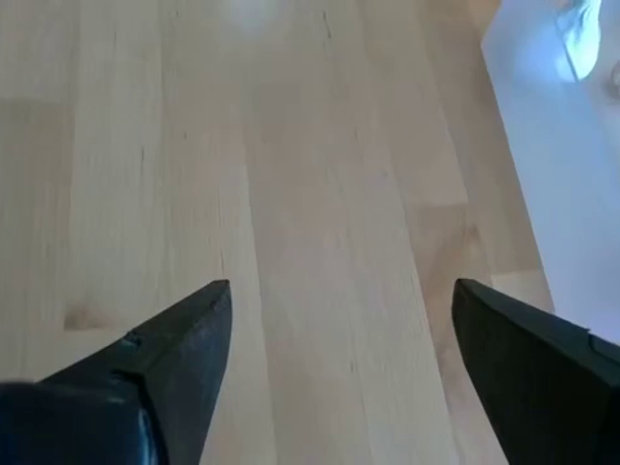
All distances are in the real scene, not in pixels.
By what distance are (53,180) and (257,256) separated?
0.11 meters

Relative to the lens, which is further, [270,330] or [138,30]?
[138,30]

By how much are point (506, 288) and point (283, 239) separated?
0.456 ft

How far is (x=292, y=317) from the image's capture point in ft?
0.72

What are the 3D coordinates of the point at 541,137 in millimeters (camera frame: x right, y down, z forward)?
(150, -62, 275)

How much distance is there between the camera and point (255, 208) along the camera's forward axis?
0.24m

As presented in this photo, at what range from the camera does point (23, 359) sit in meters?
0.19

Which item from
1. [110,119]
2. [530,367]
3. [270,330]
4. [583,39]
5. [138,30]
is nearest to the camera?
[530,367]

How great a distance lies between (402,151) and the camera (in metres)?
0.27

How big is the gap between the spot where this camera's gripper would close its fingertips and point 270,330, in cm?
11.4

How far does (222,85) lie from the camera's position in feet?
0.85

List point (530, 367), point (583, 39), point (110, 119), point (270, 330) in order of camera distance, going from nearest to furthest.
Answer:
point (530, 367), point (270, 330), point (110, 119), point (583, 39)

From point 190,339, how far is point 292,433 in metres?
0.15

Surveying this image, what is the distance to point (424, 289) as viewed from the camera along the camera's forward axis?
0.799 ft

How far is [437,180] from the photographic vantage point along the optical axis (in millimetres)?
273

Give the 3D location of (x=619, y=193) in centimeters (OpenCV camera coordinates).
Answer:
(16.1, -2.0, 22.1)

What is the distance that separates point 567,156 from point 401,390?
0.558 ft

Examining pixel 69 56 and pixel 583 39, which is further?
pixel 583 39

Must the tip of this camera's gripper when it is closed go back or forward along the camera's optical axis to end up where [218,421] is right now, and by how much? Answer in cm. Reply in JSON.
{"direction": "forward", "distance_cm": 8.6}

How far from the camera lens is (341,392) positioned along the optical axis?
21.3 cm

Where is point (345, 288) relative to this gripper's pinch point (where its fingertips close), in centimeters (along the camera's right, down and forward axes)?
(1.1, 1.3, 12.4)

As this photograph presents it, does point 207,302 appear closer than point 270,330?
Yes

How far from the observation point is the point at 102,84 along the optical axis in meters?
0.24

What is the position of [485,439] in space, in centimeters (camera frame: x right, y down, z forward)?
(9.2, 10.9, 22.1)

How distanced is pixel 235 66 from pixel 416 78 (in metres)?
0.13

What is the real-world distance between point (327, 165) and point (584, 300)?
0.17 metres

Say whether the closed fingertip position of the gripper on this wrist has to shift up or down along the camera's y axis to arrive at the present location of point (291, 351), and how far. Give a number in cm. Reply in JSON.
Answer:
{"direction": "down", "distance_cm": 4.2}
